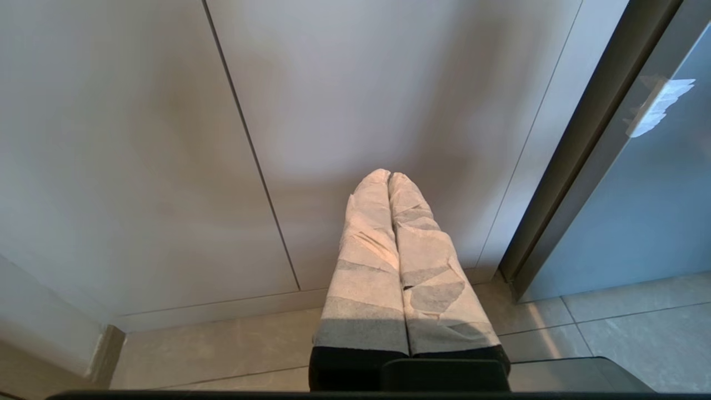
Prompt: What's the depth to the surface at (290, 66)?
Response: around 446 millimetres

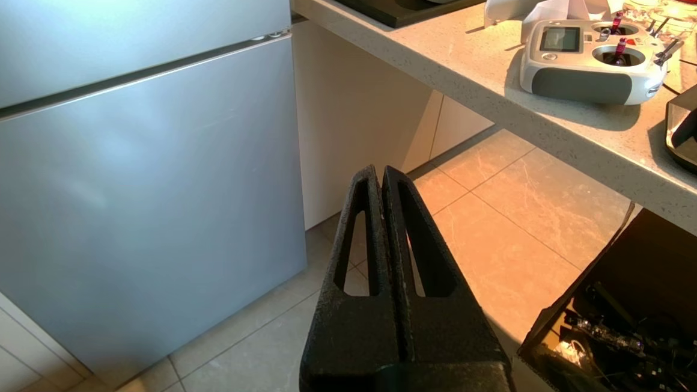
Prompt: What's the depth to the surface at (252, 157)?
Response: around 838 millimetres

